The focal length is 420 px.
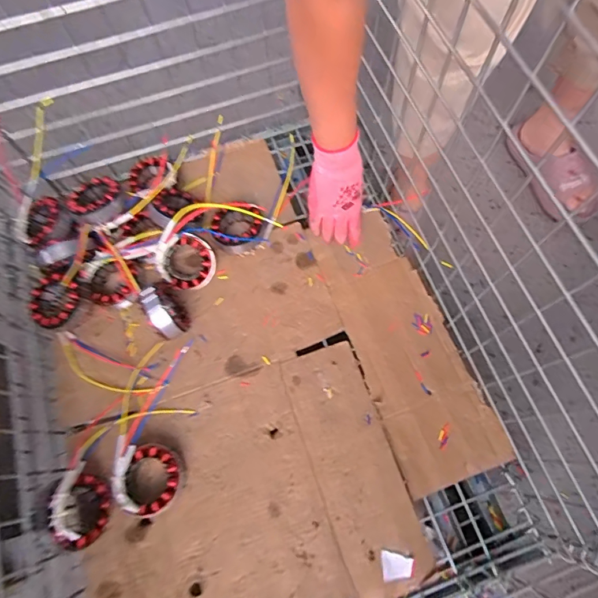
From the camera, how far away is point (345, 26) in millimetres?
339

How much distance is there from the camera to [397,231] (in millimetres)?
732

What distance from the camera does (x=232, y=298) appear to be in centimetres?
67.0

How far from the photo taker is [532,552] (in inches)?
22.07

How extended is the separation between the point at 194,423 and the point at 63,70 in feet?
1.665

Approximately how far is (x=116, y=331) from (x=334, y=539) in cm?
44.6

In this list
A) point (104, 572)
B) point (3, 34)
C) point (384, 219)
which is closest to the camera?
point (3, 34)

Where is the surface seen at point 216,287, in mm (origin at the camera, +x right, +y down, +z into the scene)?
(-133, -18, 675)

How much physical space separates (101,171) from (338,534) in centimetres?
69.5

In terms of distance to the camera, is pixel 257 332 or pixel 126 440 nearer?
pixel 126 440

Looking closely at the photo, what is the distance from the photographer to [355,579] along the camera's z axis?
54.2 cm

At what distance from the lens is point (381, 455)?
1.934ft

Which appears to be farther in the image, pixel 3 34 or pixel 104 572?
pixel 104 572

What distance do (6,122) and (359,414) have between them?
2.117ft

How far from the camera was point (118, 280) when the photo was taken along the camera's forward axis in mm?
684

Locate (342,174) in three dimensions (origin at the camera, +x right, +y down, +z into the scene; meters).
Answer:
(0.056, -0.160, 0.534)

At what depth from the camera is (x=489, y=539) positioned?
560 millimetres

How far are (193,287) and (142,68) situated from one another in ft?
1.040

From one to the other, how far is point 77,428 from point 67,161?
42.3 cm

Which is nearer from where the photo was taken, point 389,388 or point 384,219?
point 389,388

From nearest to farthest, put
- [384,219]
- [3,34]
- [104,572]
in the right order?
[3,34]
[104,572]
[384,219]

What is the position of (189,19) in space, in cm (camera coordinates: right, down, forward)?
(-14.4, -36.8, 54.2)

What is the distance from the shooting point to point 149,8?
0.510m
